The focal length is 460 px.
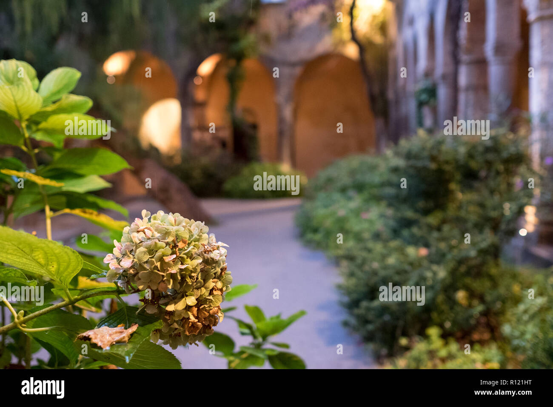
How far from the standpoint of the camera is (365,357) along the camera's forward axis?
9.52 ft

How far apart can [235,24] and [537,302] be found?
12.8m

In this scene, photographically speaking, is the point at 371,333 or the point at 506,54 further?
the point at 506,54

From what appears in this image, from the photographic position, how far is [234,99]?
46.3 ft

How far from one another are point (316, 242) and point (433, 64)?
6.48 m

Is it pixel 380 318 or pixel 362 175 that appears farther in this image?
pixel 362 175

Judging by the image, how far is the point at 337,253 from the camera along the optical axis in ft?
15.5

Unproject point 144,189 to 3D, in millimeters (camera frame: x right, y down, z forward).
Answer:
(-2360, -248, 8258)

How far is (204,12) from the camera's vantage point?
30.8ft

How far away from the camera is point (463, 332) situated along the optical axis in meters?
2.99

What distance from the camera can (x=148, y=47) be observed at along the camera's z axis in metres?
7.12

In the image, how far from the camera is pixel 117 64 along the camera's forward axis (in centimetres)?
910

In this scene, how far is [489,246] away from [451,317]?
27.9 inches

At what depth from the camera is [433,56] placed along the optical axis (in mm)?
10609

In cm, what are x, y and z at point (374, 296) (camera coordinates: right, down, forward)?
(69, 65, 323)

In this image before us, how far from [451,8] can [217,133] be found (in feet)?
30.1

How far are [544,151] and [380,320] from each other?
2487mm

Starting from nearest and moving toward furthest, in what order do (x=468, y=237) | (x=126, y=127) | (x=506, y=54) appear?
(x=468, y=237), (x=506, y=54), (x=126, y=127)

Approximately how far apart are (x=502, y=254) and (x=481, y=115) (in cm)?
229

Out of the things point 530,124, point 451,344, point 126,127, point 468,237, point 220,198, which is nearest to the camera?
point 451,344

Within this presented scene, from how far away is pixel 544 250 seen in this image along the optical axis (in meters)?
4.45

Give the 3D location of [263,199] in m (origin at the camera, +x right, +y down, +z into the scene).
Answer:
(-0.35, -0.12, 11.98)
